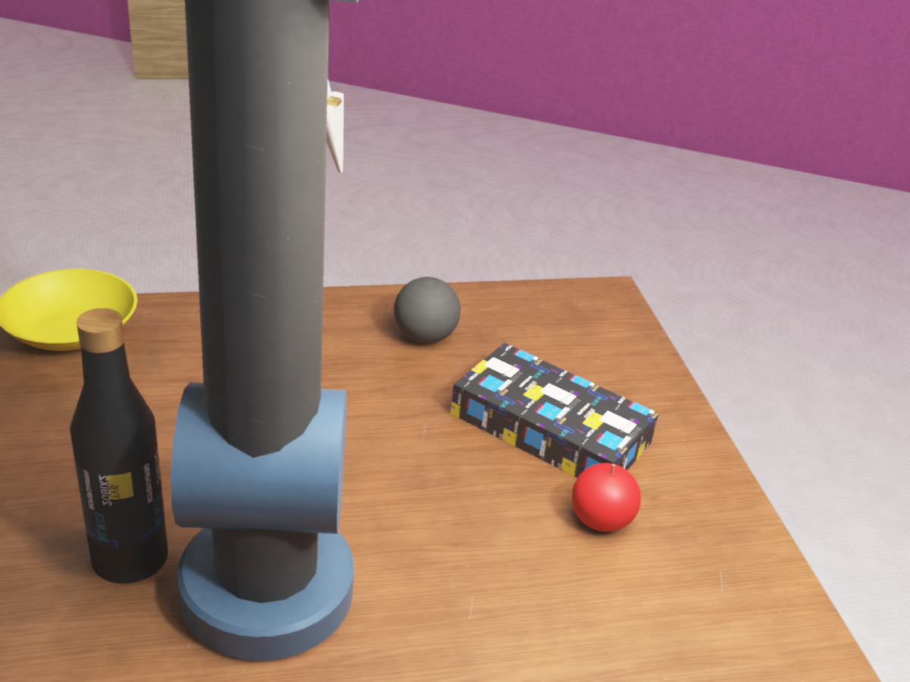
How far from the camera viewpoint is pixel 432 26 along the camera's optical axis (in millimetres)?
3349

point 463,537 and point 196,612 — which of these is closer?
point 196,612

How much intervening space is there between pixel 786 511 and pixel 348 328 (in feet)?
3.913

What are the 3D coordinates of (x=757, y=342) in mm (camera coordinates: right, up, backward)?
(704, -4, -2480)

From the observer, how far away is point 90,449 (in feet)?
2.489

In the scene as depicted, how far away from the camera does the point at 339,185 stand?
294.5 cm

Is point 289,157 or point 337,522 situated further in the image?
point 337,522

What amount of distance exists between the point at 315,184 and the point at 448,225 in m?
2.192

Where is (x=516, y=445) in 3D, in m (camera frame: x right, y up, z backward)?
(0.059, -0.099, -1.009)

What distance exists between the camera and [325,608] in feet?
2.595

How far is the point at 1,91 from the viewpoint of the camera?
3.260m

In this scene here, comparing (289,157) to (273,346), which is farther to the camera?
(273,346)

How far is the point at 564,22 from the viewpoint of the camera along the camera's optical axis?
3.228 metres

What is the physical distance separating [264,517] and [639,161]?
269.4 centimetres

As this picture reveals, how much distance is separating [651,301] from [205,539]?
6.221ft

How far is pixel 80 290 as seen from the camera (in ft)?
3.733

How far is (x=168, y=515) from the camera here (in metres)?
0.901
